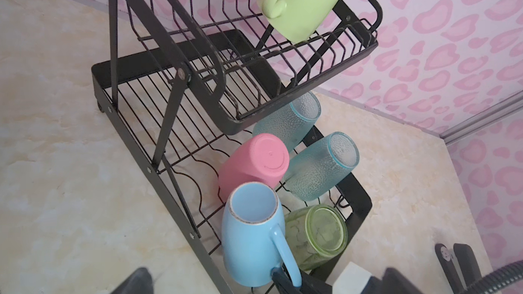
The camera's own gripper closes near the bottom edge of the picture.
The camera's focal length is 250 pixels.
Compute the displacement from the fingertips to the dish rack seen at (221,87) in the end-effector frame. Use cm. Left by 2.5 centimeters / up by 4.1 centimeters / forward by 10.1 centimeters
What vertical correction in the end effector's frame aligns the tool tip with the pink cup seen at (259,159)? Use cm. Down by 7.7 centimeters
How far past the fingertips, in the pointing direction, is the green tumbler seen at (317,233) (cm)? 17.6 centimeters
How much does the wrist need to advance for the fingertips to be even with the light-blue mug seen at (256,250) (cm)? 13.6 centimeters
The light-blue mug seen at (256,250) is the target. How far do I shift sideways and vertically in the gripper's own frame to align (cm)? Left by 0.5 centimeters / down by 14.0 centimeters
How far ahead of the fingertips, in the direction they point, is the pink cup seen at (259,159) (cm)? 21.1 centimeters
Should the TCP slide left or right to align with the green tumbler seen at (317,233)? Right
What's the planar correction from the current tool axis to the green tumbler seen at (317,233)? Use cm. Right by 7.2 centimeters / down by 16.0 centimeters
